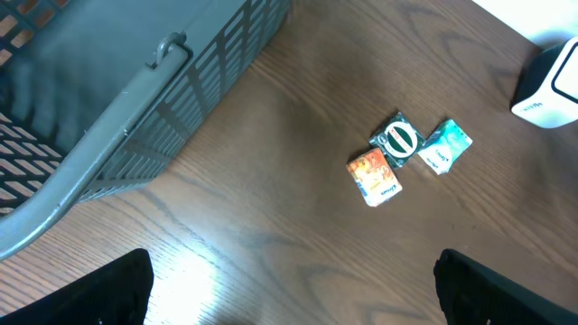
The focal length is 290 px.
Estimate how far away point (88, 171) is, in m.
0.167
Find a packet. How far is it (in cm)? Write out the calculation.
Position in the image: (398, 139)
Opposite edges: (383, 154), (413, 127)
Size in pixels = √((413 - 383)² + (154 - 127)²) = 40 px
Real size ≈ 6.4 cm
Distance from the camera = focal length × real size / size in pixels = 290 × 6.4 / 40 = 46.4 cm
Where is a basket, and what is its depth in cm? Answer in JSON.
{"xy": [67, 167], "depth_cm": 16.5}
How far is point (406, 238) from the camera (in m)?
0.458
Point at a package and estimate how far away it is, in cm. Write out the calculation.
Position in the image: (370, 171)
Opposite edges: (361, 155), (387, 200)
Size in pixels = √((387 - 361)² + (200 - 155)²) = 52 px
Real size ≈ 7.6 cm
Distance from the camera = focal length × real size / size in pixels = 290 × 7.6 / 52 = 42.4 cm
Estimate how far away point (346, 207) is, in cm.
44.9
